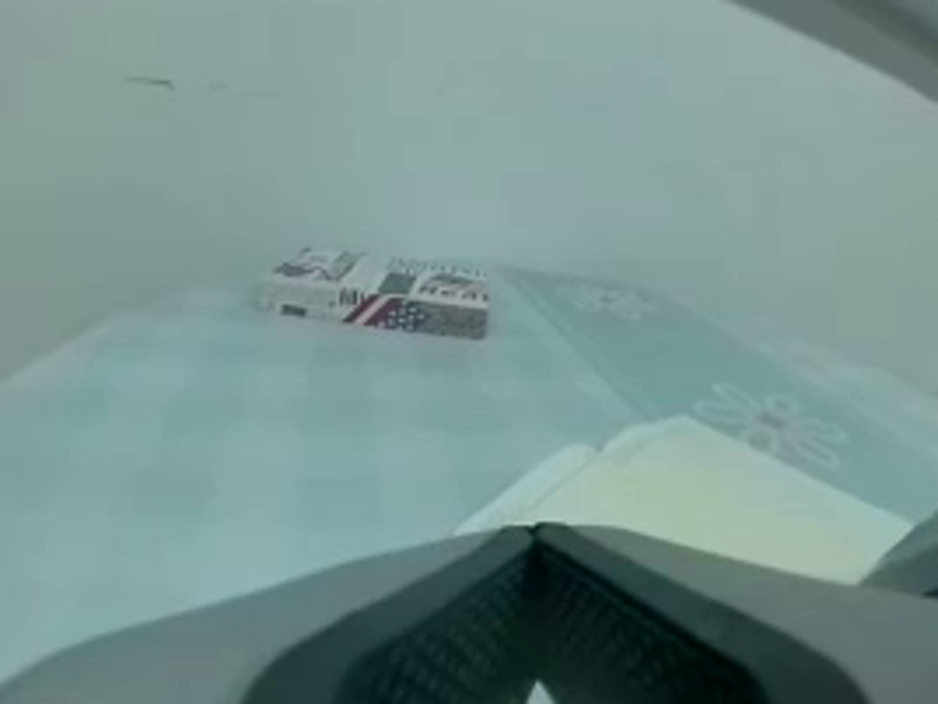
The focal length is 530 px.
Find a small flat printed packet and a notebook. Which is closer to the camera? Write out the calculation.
Small flat printed packet: pixel (379, 292), depth ≈ 57.3 cm
Notebook: pixel (733, 481), depth ≈ 36.9 cm
Depths: 36.9 < 57.3
Answer: notebook
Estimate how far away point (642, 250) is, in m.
1.011
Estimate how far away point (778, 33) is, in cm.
97.7
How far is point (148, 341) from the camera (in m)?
0.423
